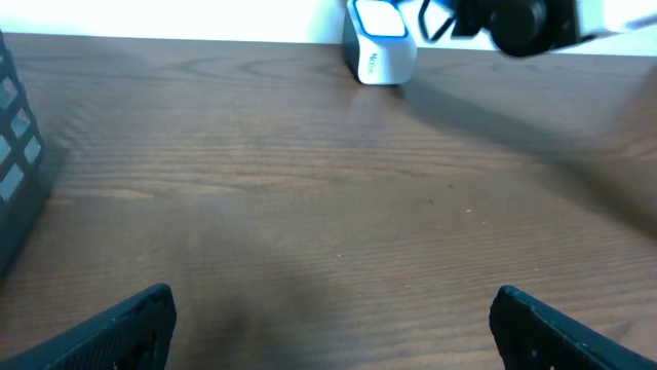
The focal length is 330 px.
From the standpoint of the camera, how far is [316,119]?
0.410 m

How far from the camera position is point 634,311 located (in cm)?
27.1

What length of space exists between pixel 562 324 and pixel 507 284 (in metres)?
0.233

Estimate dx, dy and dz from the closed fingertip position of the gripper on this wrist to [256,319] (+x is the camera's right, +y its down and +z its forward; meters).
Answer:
(-0.050, 0.056, 0.130)

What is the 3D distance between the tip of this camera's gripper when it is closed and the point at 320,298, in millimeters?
155

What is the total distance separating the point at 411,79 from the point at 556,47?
11.09 inches

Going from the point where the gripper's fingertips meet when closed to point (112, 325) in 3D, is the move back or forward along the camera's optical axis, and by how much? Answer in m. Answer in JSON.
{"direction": "back", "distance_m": 0.022}

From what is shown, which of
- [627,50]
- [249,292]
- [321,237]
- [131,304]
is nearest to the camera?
[131,304]

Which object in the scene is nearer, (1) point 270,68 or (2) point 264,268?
(2) point 264,268

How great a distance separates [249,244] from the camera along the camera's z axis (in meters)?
0.268

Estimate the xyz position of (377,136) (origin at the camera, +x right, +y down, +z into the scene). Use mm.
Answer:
(56, -60, 403)

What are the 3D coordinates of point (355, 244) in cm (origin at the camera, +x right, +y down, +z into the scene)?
(2.1, 4.9, 28.2)

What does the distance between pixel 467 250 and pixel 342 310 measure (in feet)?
0.428

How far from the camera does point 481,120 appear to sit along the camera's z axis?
0.465 m

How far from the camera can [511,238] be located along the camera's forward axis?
311mm

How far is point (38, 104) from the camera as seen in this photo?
358 millimetres

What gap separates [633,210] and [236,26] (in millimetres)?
592

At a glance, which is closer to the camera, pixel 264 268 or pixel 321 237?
pixel 264 268

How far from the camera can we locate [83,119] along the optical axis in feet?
1.148

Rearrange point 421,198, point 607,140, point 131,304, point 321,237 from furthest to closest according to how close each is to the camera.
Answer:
1. point 607,140
2. point 421,198
3. point 321,237
4. point 131,304

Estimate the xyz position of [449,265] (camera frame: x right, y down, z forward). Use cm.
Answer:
(10.0, 6.7, 28.0)

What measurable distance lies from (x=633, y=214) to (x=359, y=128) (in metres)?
0.318

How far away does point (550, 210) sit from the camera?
1.142 feet

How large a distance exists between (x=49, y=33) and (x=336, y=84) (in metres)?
0.423

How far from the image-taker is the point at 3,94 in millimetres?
207

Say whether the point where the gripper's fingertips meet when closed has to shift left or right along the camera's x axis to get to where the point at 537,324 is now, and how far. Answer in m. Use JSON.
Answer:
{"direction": "right", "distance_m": 0.047}
